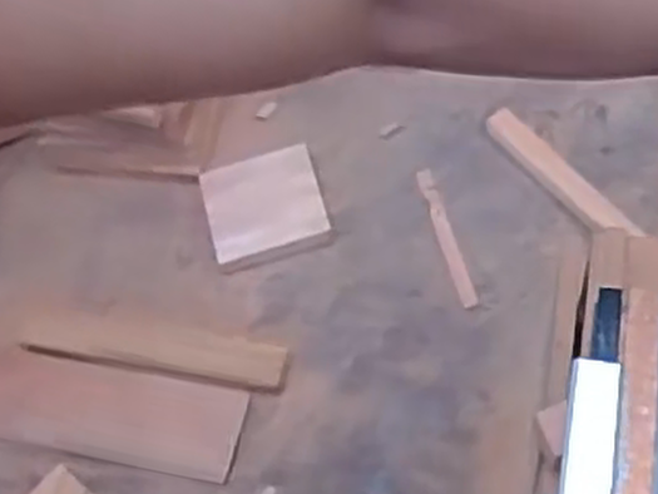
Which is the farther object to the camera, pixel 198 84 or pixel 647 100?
pixel 647 100

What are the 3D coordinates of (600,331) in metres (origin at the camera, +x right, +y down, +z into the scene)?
(0.143, 0.044, 0.517)

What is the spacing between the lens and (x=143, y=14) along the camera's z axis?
0.32 m

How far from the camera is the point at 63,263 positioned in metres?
1.72

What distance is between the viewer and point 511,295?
1.40 m

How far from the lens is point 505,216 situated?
1470mm

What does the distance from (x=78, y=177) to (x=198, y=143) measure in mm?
260

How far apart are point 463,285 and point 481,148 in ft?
0.76

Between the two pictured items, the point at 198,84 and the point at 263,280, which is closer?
the point at 198,84

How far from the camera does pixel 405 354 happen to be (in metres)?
1.42

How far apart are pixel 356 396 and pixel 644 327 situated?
0.91 metres

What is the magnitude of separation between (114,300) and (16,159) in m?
0.33

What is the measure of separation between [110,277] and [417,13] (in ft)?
4.59

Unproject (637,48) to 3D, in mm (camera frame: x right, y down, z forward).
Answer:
(122, -79, 384)

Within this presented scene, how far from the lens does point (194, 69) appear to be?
1.120 feet

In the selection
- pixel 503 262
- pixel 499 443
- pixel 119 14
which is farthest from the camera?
pixel 503 262

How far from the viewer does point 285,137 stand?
1.65 meters

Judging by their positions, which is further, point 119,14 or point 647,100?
point 647,100

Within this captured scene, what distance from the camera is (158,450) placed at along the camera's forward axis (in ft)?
4.78

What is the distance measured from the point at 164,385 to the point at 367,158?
18.33 inches

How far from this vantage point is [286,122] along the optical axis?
5.410 ft

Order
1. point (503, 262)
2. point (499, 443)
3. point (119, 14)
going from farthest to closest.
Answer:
point (503, 262) > point (499, 443) > point (119, 14)

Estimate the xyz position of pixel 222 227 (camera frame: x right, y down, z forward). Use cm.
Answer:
(-16.5, -3.1, 157.4)
